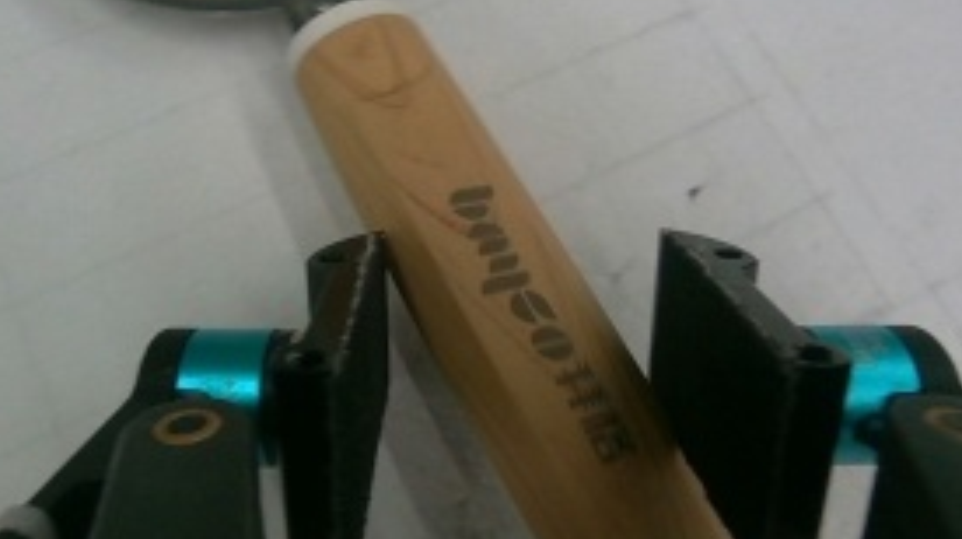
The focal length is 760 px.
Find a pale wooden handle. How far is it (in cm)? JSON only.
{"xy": [550, 383], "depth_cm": 8.3}
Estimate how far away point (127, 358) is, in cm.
10.9
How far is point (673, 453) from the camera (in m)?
0.08
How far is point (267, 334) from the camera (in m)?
0.08
